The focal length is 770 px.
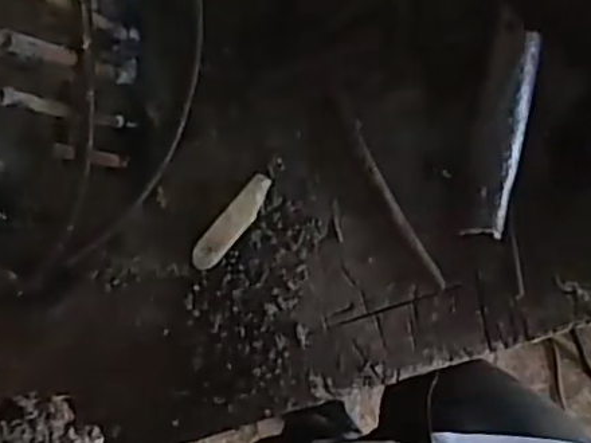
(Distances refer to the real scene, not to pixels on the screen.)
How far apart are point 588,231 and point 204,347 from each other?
0.560 feet

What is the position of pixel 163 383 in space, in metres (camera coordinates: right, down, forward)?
(-0.058, 0.071, 0.338)

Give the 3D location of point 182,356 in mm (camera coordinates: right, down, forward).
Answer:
(-50, 59, 338)

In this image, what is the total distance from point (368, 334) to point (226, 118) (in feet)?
0.369

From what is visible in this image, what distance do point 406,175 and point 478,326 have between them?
0.239 feet

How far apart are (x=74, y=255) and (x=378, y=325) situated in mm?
137

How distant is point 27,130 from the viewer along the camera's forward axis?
345 mm

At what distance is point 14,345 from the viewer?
33.8 centimetres

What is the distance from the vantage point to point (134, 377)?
33.9 cm

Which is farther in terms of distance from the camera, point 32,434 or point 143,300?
point 143,300

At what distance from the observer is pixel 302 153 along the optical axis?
33.6 cm

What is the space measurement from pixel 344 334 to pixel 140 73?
0.145 meters

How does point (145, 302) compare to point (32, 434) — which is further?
point (145, 302)

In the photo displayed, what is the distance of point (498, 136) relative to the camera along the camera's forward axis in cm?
29.7

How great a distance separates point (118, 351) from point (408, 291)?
130 millimetres

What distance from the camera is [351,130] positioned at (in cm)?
33.3

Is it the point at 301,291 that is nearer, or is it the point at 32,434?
the point at 32,434

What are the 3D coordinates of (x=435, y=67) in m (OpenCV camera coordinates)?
(0.059, -0.064, 0.325)

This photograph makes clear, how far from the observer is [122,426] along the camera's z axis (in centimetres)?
34.0

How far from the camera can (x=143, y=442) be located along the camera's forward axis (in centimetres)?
33.7

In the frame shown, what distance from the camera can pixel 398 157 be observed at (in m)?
0.332
